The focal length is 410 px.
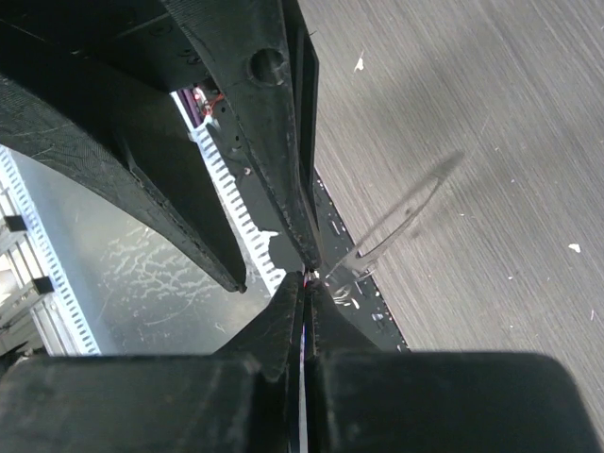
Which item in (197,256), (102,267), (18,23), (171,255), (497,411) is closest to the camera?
(497,411)

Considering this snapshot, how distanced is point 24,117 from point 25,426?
0.256 ft

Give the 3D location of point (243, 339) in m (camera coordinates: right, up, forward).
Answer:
(-0.012, -0.024, 0.087)

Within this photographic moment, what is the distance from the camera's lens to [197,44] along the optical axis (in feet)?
0.272

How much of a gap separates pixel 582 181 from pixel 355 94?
236mm

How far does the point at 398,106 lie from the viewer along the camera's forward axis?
1.385 ft

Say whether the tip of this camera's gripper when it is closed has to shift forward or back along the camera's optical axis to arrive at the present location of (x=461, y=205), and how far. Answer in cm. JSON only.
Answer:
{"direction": "forward", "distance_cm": 25.8}

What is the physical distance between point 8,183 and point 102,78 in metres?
0.738

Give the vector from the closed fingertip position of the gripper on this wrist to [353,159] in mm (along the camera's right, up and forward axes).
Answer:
(56, 94, 300)

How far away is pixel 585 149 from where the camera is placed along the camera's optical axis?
0.358 meters

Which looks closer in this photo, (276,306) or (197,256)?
(276,306)

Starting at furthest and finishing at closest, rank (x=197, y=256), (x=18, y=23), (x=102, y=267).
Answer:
(x=102, y=267) → (x=197, y=256) → (x=18, y=23)

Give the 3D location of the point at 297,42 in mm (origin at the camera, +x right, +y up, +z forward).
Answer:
(-1, 54, 121)

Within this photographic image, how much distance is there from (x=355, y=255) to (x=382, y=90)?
181mm

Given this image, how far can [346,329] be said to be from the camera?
9.0 centimetres

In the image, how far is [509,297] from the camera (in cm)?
39.7

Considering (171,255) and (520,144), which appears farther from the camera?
(171,255)

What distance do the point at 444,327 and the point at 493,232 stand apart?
0.370 ft

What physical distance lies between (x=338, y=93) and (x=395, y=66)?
2.63 inches

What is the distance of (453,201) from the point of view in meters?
0.410

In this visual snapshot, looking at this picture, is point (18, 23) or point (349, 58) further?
point (349, 58)

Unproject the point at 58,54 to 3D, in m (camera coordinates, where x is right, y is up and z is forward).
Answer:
(-0.057, 0.040, 0.097)

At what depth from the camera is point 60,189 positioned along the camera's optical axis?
65.0 cm

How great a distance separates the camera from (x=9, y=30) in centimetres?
8.5

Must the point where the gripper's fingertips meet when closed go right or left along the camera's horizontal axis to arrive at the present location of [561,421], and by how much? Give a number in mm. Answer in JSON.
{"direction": "right", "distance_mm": 19}

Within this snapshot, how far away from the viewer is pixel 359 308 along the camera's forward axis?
18.30 inches

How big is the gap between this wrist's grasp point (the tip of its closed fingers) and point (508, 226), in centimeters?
31.5
